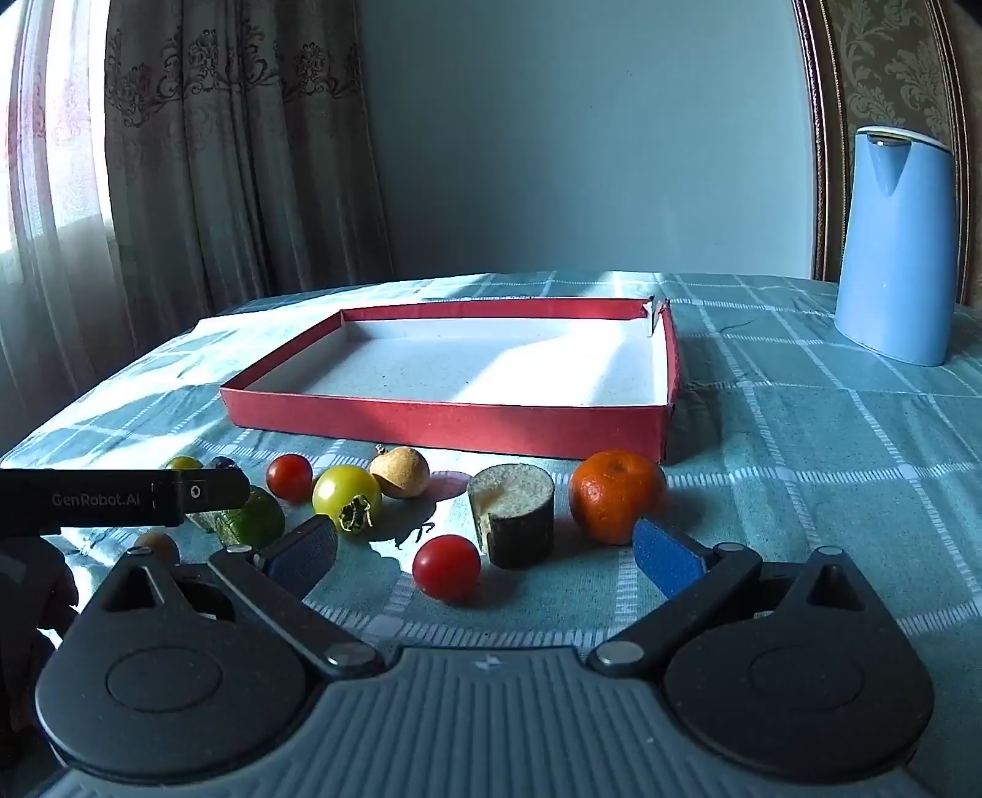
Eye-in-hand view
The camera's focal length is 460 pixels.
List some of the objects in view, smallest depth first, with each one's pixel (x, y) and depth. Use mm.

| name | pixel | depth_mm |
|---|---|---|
| red cherry tomato | [447, 568] | 167 |
| brown round fruit | [161, 544] | 180 |
| dark green fruit | [261, 522] | 200 |
| yellow-green tomato | [349, 495] | 202 |
| brown round fruit | [401, 472] | 222 |
| red cherry tomato | [289, 477] | 235 |
| gray curtain | [241, 167] | 897 |

